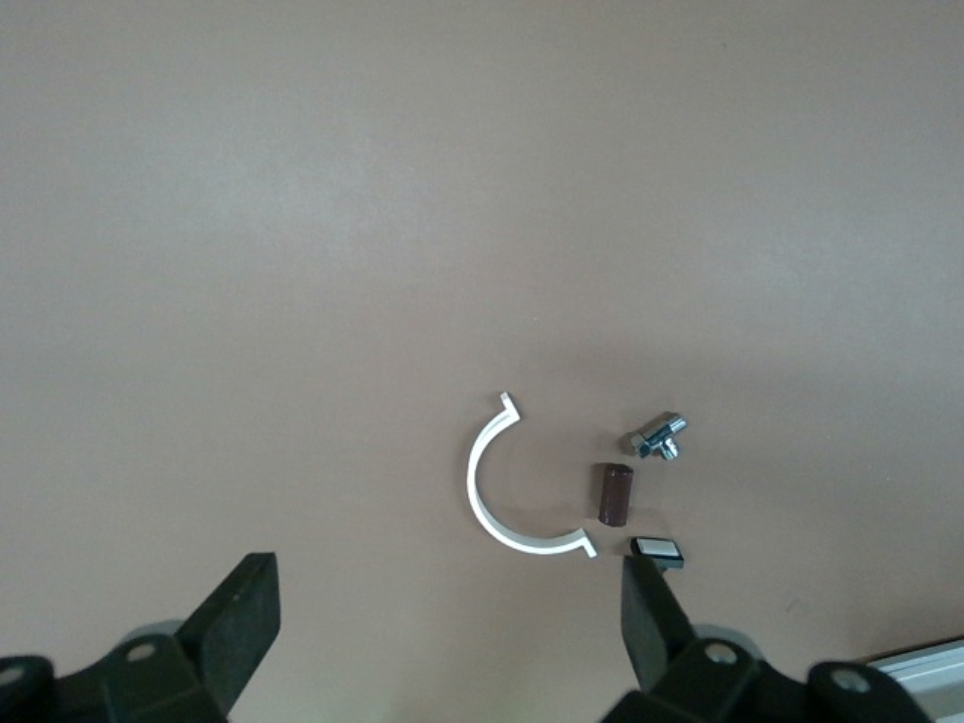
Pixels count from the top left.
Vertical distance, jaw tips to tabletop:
449 mm
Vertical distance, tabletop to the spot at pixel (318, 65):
0 mm
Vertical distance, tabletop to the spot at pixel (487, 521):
20 mm
